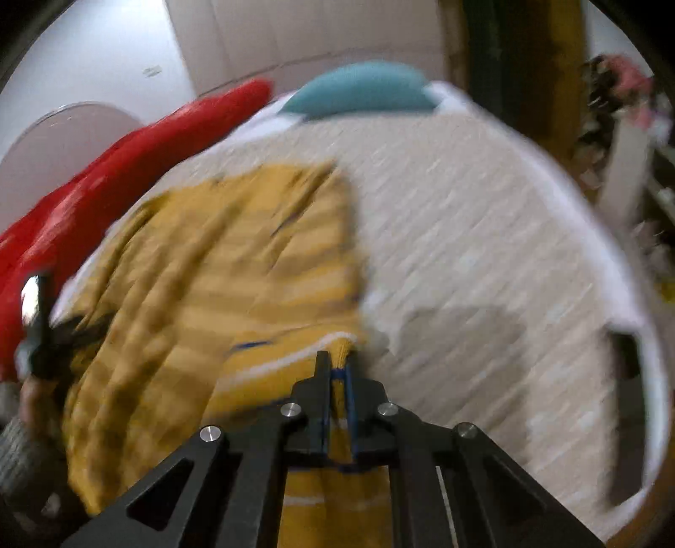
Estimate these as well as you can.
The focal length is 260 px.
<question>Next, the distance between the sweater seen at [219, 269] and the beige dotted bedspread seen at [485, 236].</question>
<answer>~26.5 centimeters</answer>
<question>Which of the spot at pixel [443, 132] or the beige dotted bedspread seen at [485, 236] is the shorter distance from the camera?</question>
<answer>the beige dotted bedspread seen at [485, 236]</answer>
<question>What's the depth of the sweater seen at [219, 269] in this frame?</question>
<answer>~24.3 centimeters</answer>
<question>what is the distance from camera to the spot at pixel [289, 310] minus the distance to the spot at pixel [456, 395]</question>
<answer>~4.2 centimeters</answer>
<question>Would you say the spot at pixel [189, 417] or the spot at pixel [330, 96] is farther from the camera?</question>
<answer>the spot at pixel [330, 96]</answer>
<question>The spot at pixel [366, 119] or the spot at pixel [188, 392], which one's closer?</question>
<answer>the spot at pixel [188, 392]</answer>
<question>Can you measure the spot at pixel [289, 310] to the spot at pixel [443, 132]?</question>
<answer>~44.3 centimeters</answer>
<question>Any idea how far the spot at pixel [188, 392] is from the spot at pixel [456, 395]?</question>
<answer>~18.9 centimeters</answer>
